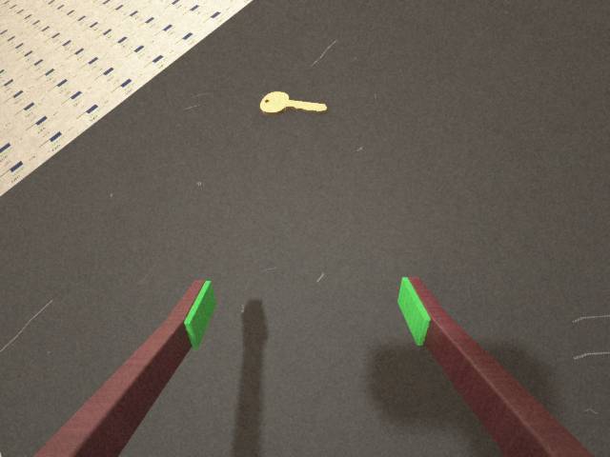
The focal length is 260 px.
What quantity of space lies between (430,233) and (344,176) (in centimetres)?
6.4

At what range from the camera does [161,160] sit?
0.22 metres

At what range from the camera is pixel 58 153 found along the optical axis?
0.25 m

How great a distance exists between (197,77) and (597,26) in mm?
326

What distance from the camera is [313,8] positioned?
27.5cm

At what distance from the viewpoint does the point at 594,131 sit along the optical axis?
15.7 centimetres

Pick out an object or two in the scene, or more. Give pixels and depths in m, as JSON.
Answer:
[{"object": "key", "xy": [283, 103], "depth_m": 0.214}]

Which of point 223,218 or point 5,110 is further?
point 5,110

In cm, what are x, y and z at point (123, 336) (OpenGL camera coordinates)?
(-10.8, -6.4, -15.7)

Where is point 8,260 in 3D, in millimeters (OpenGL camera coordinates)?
(-227, -24, -201)

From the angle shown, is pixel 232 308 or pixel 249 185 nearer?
pixel 232 308

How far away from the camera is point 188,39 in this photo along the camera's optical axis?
1610 millimetres

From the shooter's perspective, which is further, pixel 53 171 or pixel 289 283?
pixel 53 171

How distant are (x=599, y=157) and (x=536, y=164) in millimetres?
32

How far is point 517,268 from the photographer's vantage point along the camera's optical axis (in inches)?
5.22

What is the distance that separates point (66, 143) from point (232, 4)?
4.304 ft

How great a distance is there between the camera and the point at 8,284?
0.19 metres

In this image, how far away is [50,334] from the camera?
166 millimetres
